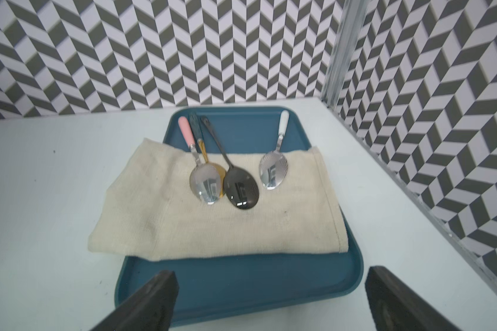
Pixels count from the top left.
Sideways adjustment for the beige cloth seen at (221, 221)? (Unit: mm) Answer in JSON. Use signs: + is right.
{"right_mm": -40}
How far are the tips of the gripper jaws from the blue tray seen at (236, 283)? (Unit: mm) Answer in JSON.
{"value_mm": 100}
Measured only along the gripper's pointing direction, how far away from the fingertips is the beige cloth seen at (221, 221)? (Unit: mm) Answer in JSON.
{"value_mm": 99}
